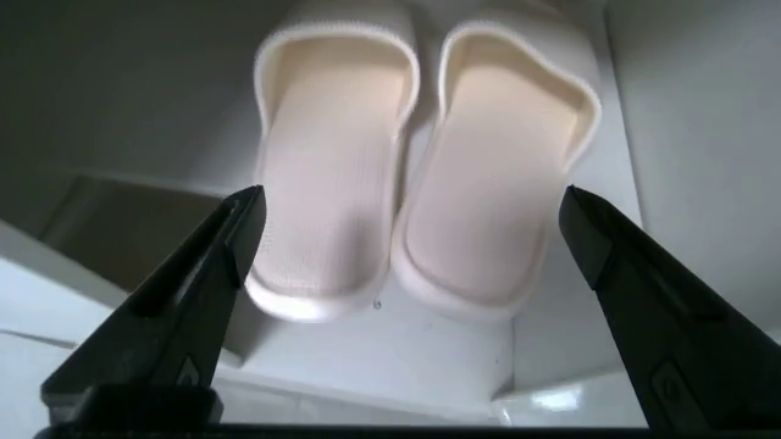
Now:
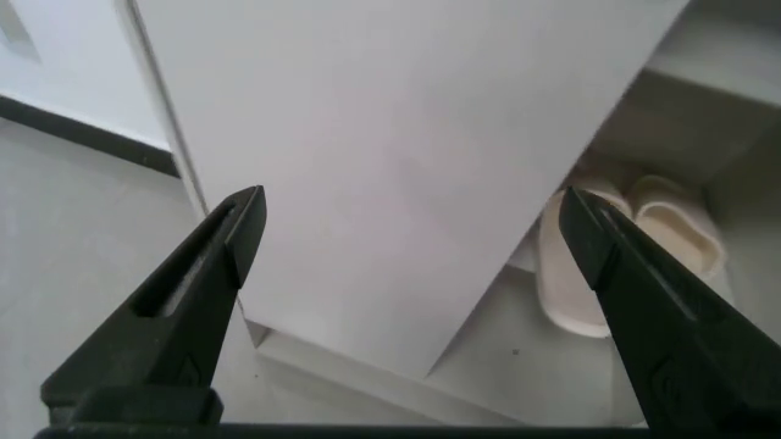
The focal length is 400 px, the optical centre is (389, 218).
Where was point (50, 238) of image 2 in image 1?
out of view
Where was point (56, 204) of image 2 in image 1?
out of view
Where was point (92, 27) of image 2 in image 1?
out of view
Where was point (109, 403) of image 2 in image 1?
on the gripper
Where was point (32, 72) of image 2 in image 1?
out of view
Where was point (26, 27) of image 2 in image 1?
out of view
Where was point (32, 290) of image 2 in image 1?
out of view
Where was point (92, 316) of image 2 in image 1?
out of view
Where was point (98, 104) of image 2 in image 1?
out of view
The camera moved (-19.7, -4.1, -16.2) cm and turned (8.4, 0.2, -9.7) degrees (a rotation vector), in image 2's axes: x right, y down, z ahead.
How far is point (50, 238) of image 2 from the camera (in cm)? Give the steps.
Same point in image 1: out of view, so can't triangulate
Depth ~ 72.3 cm
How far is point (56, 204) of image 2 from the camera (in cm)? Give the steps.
Same point in image 1: out of view, so can't triangulate
Depth ~ 70.6 cm
